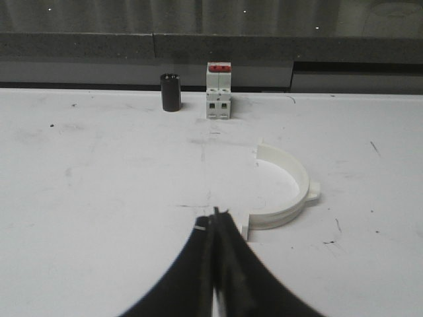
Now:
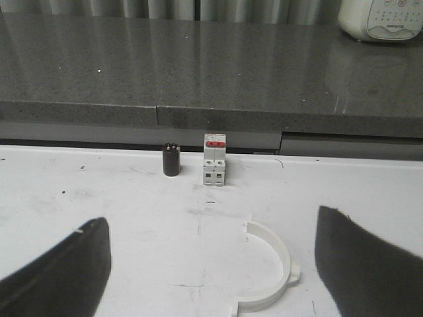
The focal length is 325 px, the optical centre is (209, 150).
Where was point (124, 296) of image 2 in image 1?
[118, 217]
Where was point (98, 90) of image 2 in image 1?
[89, 23]
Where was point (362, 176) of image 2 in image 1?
[384, 108]
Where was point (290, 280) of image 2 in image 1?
[309, 196]
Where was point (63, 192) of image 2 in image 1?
[52, 126]
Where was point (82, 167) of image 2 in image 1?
[73, 105]
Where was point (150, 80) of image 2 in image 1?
[146, 16]
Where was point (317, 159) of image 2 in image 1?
[332, 95]
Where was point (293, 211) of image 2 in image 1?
[308, 139]
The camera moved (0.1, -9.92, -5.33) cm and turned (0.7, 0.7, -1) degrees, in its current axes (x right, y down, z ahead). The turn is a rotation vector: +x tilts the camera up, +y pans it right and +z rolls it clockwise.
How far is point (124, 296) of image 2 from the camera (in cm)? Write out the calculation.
In image 1: (118, 217)
Lens distortion: small
With the camera's turn undone = (118, 217) rotated by (-0.7, -0.7, 1) degrees = (112, 220)
Disparity in y = 220 - 296 = -76 px
Pixels from centre = 220 - 150 = 70 px
Depth = (focal length * move down - pixels from centre * move ahead) / disparity = (325 * (-9.92) - 70 * (-5.33)) / (-76) = (-3224 - (-373.1)) / (-76) = -2850.9 / (-76) = 37.5 cm
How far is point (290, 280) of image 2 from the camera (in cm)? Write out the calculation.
In image 1: (309, 196)
Lens distortion: small
With the camera's turn undone = (309, 196) rotated by (-0.7, -0.7, 1) degrees = (304, 202)
Disparity in y = 202 - 280 = -78 px
Pixels from centre = 202 - 150 = 52 px
Depth = (focal length * move down - pixels from centre * move ahead) / disparity = (325 * (-9.92) - 52 * (-5.33)) / (-78) = (-3224 - (-277.16)) / (-78) = -2946.84 / (-78) = 37.8 cm
